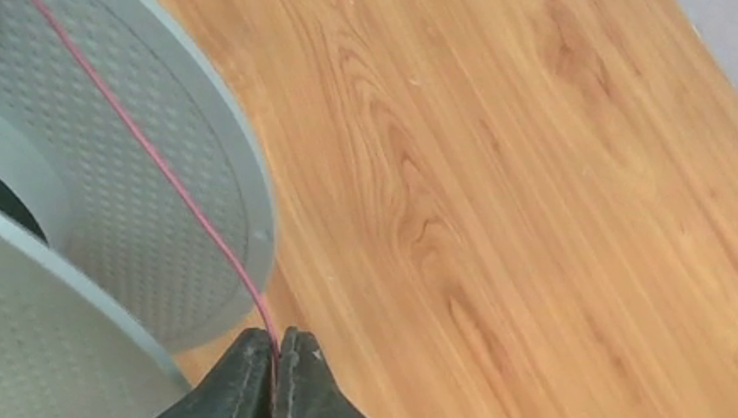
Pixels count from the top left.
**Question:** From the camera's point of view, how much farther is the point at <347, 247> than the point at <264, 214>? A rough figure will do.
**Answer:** The point at <347, 247> sits 19 cm further back.

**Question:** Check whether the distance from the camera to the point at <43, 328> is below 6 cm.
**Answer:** Nope.

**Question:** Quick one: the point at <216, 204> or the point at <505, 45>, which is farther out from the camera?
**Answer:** The point at <505, 45> is the farther one.

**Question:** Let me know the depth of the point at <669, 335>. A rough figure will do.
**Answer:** Roughly 45 cm.

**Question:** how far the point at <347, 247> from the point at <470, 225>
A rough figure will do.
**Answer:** Roughly 8 cm in a straight line.

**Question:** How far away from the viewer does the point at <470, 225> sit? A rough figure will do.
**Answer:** Roughly 42 cm.

